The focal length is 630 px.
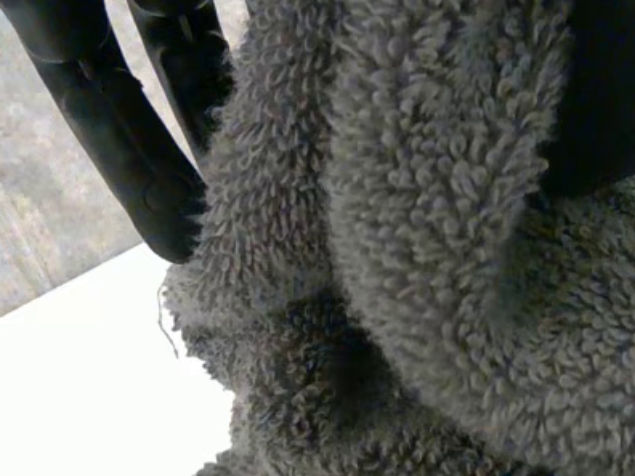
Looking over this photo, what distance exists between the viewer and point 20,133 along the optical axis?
59.5cm

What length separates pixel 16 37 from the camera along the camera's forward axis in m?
0.590

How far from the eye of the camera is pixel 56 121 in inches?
24.10

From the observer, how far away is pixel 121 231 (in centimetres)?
65.4

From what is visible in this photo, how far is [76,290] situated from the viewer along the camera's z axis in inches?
22.70

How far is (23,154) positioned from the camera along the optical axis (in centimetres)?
59.8

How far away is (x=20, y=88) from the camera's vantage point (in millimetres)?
593

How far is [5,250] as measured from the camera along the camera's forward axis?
0.594 meters

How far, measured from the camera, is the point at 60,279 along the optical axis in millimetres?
622
